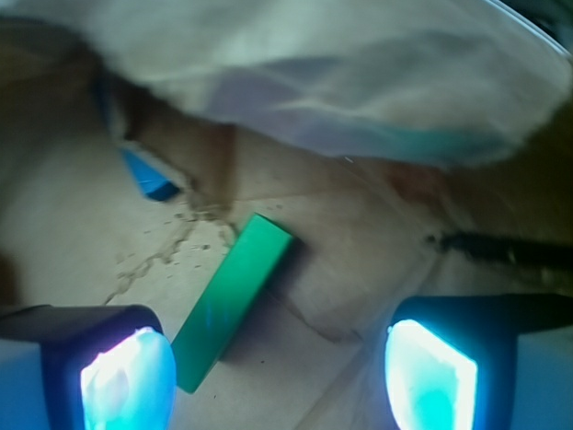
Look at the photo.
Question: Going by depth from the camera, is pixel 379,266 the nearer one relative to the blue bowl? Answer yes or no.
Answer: I can't see the blue bowl here.

Question: Locate a green block and estimate the distance from the camera (m).
Answer: 233,300, 0.095 m

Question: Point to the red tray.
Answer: The camera can't see the red tray from here.

Question: Please report the distance between the lens and pixel 165,167. Answer in m. Tell me briefly.
Answer: 0.112 m.

Question: If I'm looking through this camera, how far away is the blue block (m)? Tell me briefly.
Answer: 0.122 m.

